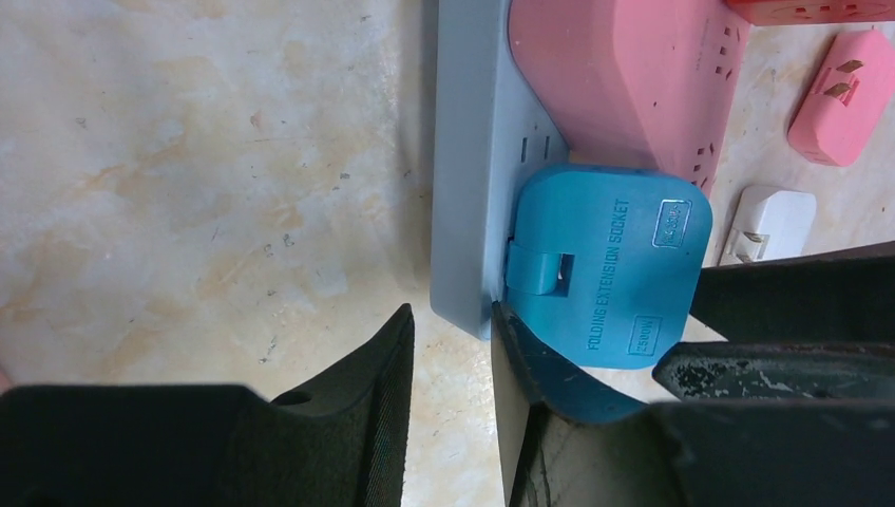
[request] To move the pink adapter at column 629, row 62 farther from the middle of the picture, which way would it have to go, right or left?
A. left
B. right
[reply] B. right
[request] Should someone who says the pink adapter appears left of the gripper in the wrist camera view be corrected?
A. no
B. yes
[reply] B. yes
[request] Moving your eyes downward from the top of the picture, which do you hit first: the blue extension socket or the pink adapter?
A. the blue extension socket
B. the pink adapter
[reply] B. the pink adapter
